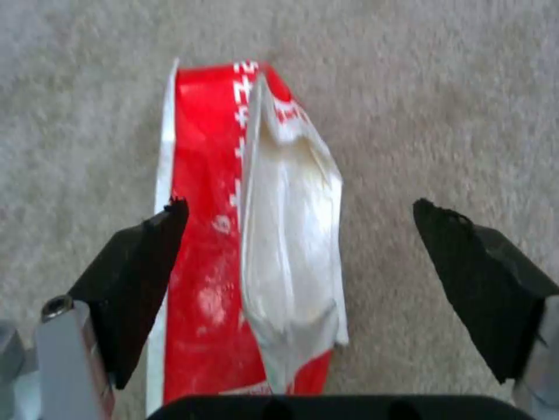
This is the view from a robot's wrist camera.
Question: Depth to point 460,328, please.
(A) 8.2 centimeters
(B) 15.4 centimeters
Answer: (B) 15.4 centimeters

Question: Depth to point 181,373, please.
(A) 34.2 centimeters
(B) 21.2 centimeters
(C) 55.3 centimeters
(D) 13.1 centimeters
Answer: (D) 13.1 centimeters

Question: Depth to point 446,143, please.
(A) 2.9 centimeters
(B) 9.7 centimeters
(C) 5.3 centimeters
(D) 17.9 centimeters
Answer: (D) 17.9 centimeters

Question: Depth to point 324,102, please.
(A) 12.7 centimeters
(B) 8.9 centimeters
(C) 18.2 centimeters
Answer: (C) 18.2 centimeters

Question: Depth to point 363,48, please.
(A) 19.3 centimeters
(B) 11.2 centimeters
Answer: (A) 19.3 centimeters

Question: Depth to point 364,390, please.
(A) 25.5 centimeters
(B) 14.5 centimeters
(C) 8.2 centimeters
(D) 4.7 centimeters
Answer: (B) 14.5 centimeters

